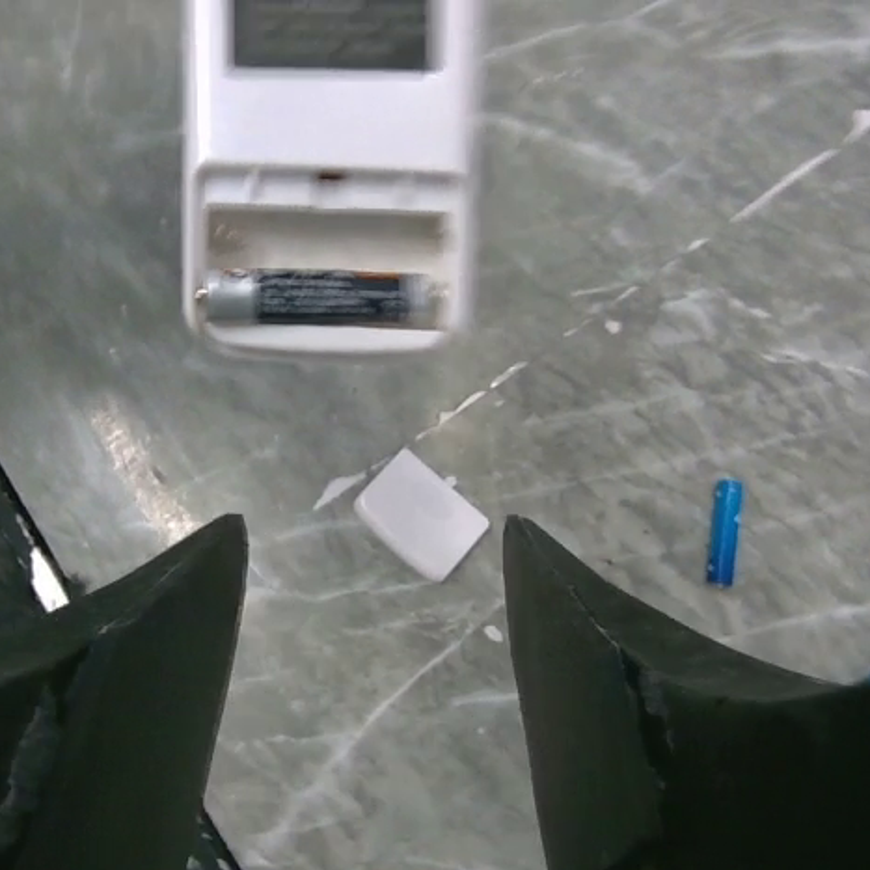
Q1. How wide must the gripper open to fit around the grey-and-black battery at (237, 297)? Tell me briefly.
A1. Just about 10 mm.

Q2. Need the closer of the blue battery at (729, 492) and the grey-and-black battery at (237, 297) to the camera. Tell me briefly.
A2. The grey-and-black battery, by the look of it.

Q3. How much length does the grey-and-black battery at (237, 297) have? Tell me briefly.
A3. 45 mm or so.

